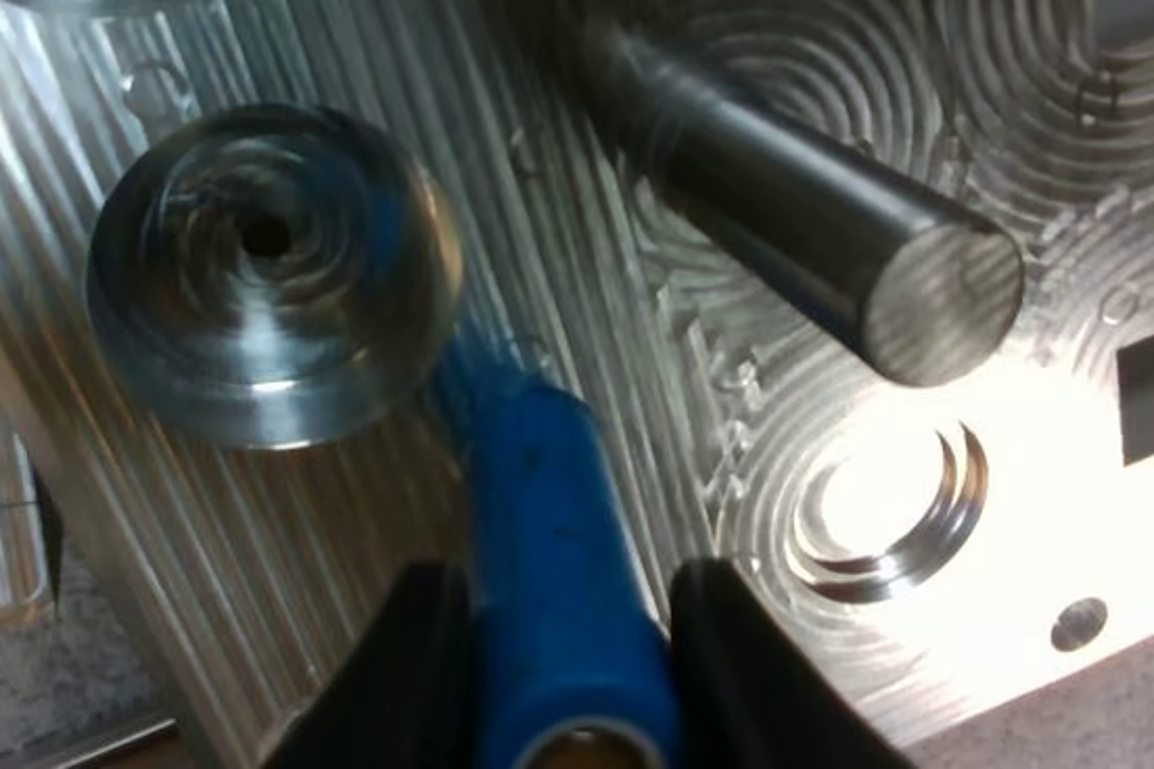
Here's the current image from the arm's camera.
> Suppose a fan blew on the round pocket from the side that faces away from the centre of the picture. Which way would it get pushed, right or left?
Right
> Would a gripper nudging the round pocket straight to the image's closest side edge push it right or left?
Left
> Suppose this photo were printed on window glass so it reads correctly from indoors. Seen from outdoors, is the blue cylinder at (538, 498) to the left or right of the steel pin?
Right
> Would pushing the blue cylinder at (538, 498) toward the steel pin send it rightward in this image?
Yes
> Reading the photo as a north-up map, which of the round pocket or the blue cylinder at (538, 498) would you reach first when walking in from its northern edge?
The round pocket
